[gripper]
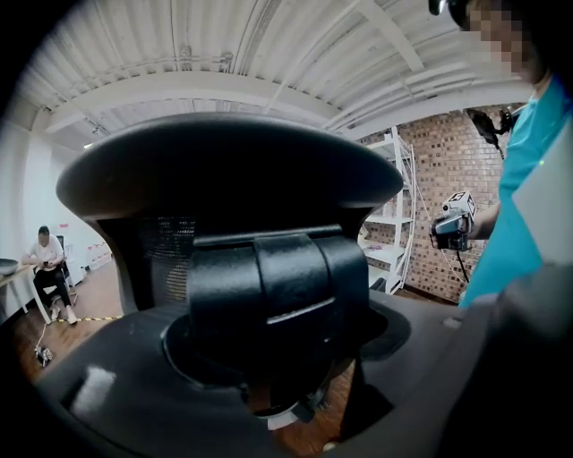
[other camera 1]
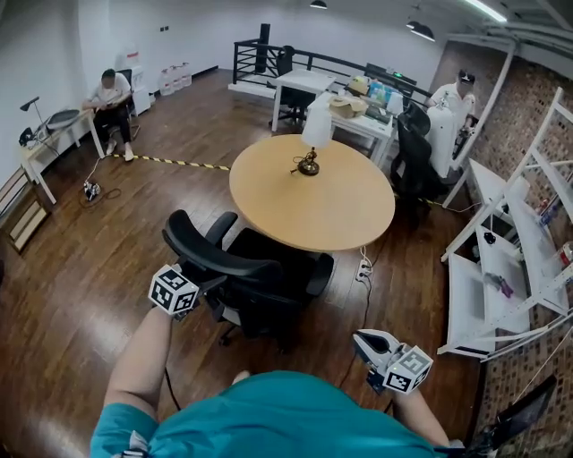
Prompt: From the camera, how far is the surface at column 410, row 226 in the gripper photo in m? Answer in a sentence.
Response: The camera is separated from the surface at column 410, row 226 in the gripper photo by 1.62m.

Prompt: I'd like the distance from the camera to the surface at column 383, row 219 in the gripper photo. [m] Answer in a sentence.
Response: Relative to the camera, the surface at column 383, row 219 in the gripper photo sits at a depth of 1.51m.

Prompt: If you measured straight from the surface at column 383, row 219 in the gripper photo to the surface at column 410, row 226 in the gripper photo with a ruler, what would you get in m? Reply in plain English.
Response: Straight-line distance, the surface at column 383, row 219 in the gripper photo to the surface at column 410, row 226 in the gripper photo: 0.60m.

